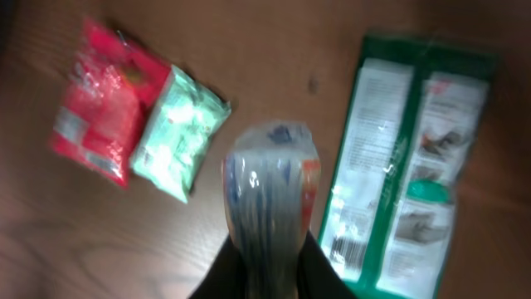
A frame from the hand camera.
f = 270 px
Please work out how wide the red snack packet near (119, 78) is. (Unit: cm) Around 10.1 cm, I'd say.
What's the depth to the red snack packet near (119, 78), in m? Roughly 0.305 m.
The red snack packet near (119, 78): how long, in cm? Roughly 15.7 cm.
